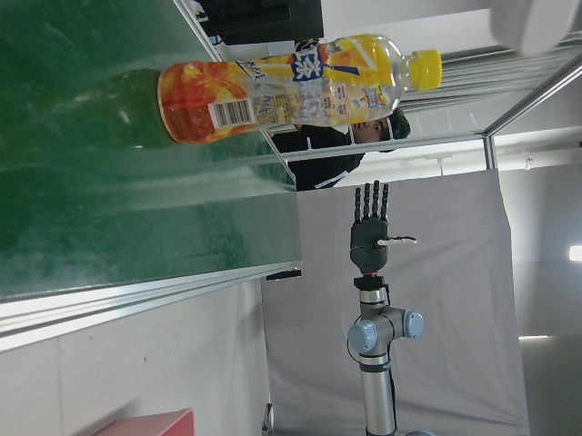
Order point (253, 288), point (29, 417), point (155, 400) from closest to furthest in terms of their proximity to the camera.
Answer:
1. point (29, 417)
2. point (155, 400)
3. point (253, 288)

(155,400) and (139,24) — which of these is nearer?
(139,24)

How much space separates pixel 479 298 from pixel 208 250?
142.3cm

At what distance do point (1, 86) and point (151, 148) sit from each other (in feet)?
0.446

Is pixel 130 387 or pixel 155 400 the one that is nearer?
pixel 130 387

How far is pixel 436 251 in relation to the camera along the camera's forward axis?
1.602 metres

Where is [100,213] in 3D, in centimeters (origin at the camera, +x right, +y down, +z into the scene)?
(-10.4, -0.2, 22.7)

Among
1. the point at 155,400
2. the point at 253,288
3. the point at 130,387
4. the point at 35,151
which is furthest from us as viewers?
the point at 253,288

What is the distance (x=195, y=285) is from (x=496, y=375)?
154.0 cm

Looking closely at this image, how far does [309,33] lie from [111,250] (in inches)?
47.47

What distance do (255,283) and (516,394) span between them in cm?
104.3

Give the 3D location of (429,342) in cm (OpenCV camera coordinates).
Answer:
(51.6, 47.1, 158.0)

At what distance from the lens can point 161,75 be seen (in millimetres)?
324

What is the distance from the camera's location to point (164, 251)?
308 mm

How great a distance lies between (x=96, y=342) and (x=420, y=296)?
1.281 meters

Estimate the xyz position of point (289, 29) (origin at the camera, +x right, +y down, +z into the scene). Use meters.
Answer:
(-0.009, -0.559, 1.244)

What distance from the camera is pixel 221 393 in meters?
1.063

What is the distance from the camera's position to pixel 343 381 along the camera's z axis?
1.603m

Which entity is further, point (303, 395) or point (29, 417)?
point (303, 395)

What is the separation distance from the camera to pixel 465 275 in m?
1.583

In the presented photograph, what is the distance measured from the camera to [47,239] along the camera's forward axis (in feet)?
0.604

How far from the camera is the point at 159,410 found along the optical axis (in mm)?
725

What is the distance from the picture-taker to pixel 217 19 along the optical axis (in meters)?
1.130
